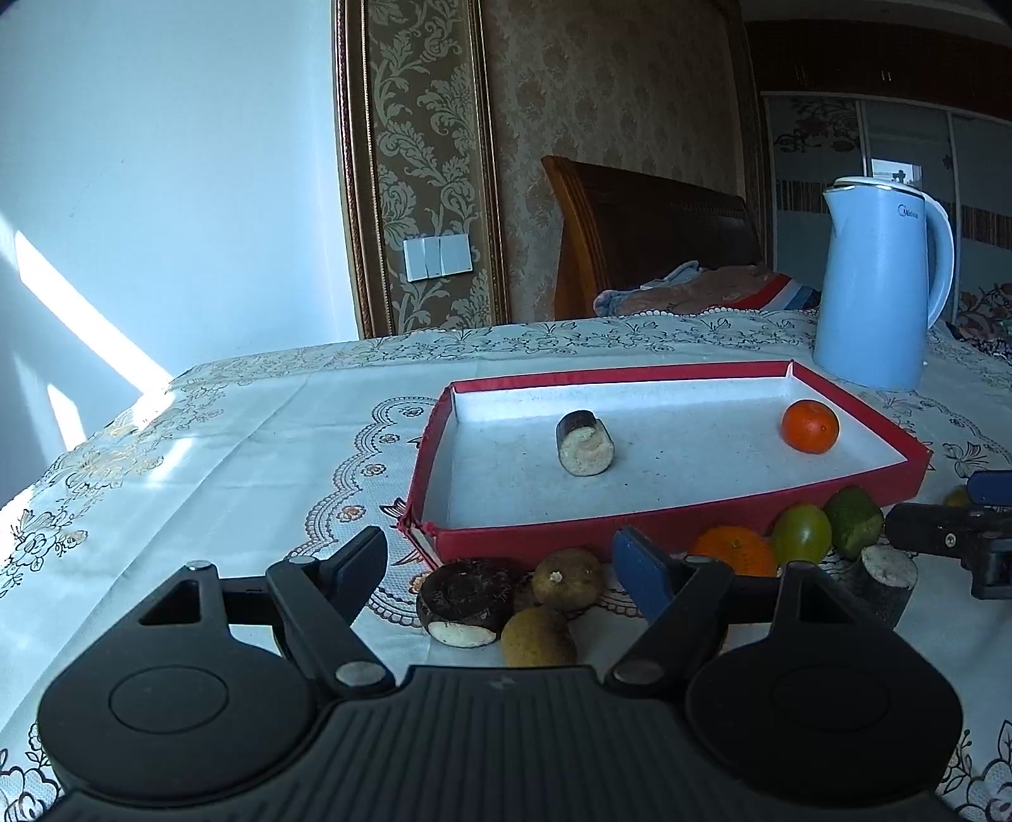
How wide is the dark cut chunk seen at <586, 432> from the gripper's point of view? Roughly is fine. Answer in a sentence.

From the image, the width of the dark cut chunk seen at <586, 432> is estimated at 34 mm.

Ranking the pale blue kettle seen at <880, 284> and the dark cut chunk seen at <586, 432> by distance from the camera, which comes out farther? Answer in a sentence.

For the pale blue kettle seen at <880, 284> versus the dark cut chunk seen at <586, 432>, the deeper object is the pale blue kettle.

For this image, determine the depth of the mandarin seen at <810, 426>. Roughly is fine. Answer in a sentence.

The mandarin seen at <810, 426> has a depth from the camera of 279 mm.

